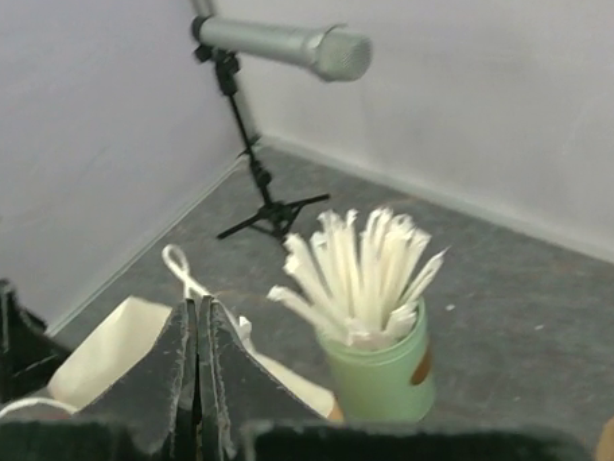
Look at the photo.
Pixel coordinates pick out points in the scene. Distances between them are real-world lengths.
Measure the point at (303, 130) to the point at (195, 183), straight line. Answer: 22.1 centimeters
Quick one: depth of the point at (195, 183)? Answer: 107.5 centimeters
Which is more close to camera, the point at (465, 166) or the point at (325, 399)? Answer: the point at (325, 399)
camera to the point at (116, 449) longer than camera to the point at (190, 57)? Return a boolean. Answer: false
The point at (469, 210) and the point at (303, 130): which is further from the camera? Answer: the point at (303, 130)
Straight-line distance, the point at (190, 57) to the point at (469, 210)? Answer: 51.3 centimeters
